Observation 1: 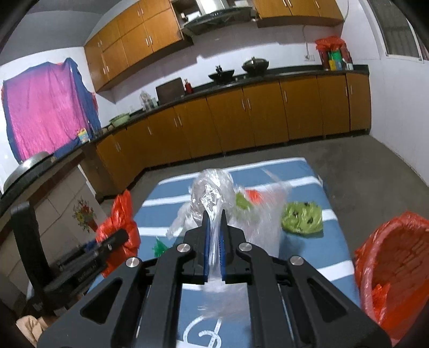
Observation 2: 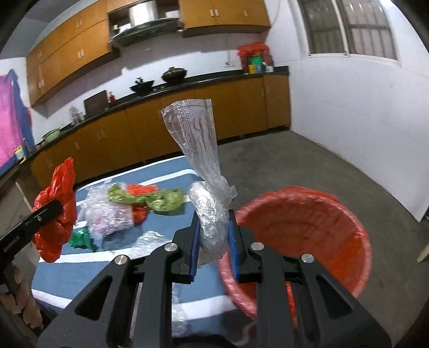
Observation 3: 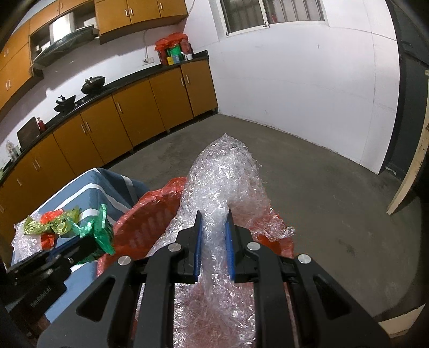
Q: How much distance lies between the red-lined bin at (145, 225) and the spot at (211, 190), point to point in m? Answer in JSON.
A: {"result_m": 0.23}
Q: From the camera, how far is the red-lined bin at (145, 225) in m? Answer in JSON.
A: {"result_m": 0.29}
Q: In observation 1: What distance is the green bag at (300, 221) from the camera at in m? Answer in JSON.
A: {"result_m": 0.28}
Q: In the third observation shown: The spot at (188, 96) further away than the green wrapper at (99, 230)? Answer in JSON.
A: {"result": true}
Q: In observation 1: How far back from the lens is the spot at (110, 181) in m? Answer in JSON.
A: {"result_m": 1.65}
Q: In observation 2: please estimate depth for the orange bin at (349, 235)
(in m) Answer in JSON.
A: {"result_m": 0.23}
